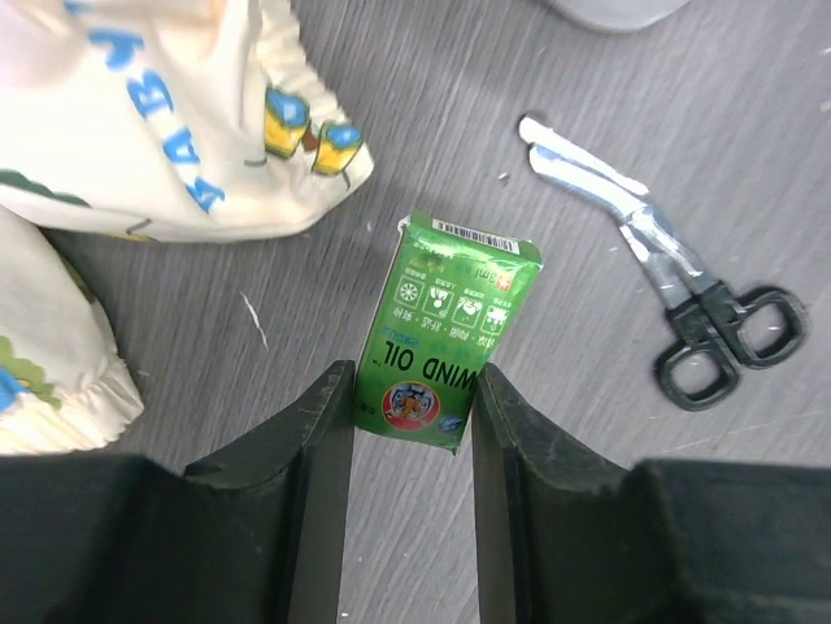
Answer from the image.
How about the green sachet, does it exceed 2 in across? Answer in JSON.
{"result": false}

Which of these is closer to the viewer: the green sachet or the white pouch near (162, 120)? Answer in JSON.
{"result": "green sachet"}

Give the true size of the green sachet along its longest axis. Report lengths in inches. Answer in JSON.
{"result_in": 2}

